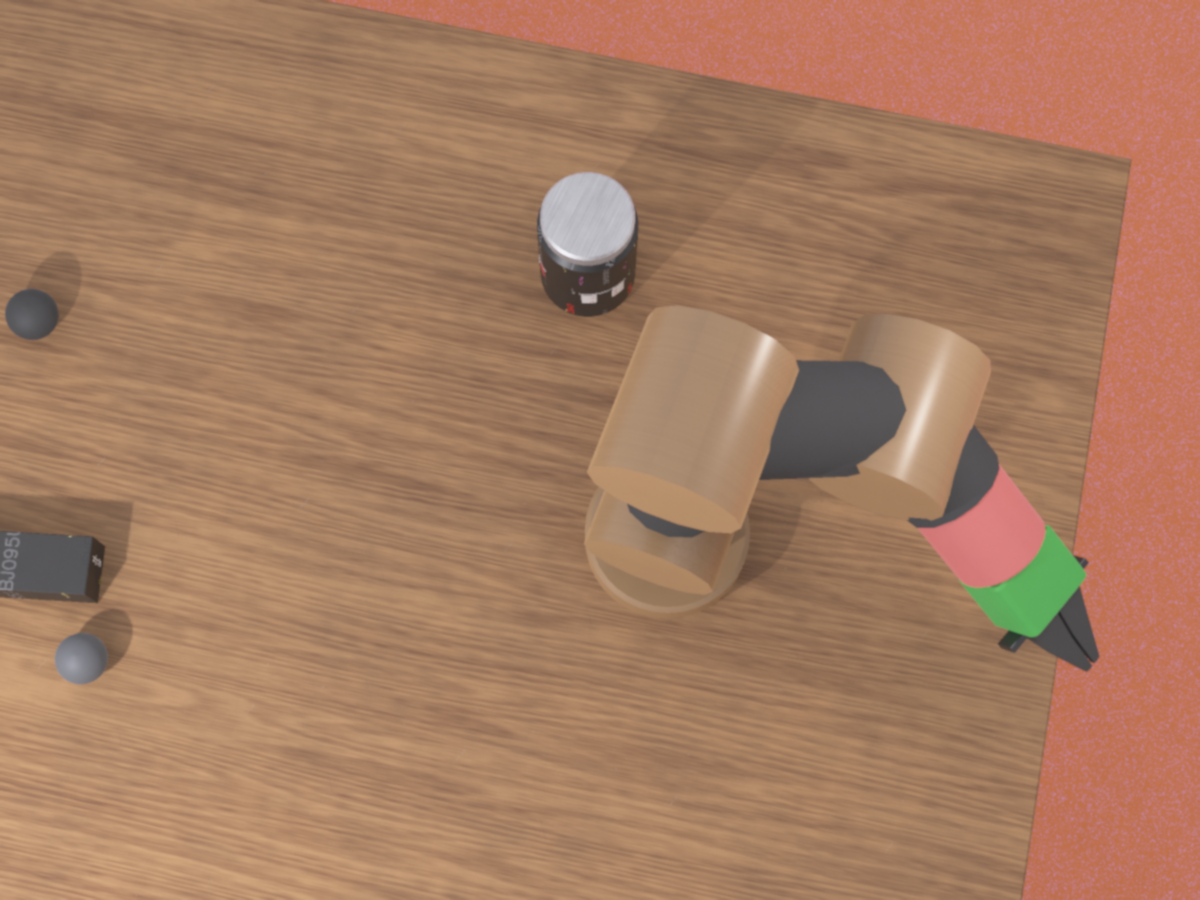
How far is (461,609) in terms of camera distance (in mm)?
1461

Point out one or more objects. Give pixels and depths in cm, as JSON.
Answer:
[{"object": "ball", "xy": [31, 314], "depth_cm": 148.0}]

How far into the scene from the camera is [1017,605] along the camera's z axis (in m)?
1.274

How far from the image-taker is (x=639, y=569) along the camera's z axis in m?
1.347

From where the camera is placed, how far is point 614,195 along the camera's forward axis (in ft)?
4.632

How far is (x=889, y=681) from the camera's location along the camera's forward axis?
4.749ft

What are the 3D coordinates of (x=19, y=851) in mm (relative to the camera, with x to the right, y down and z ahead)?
(-453, 313, 1410)

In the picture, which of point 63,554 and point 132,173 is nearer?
point 63,554

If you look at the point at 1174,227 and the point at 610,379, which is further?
the point at 1174,227

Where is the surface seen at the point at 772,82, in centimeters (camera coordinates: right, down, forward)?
(24.6, -52.5, 258.0)

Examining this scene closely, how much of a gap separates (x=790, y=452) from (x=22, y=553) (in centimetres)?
65.3

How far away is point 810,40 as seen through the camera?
2597mm

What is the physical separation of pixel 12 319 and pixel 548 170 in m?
0.464

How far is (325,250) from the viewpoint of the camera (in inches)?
60.61

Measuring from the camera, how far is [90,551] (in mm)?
1431

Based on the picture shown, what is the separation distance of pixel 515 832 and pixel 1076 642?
454 mm

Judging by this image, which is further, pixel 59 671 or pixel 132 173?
pixel 132 173

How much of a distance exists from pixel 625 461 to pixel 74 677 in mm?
568
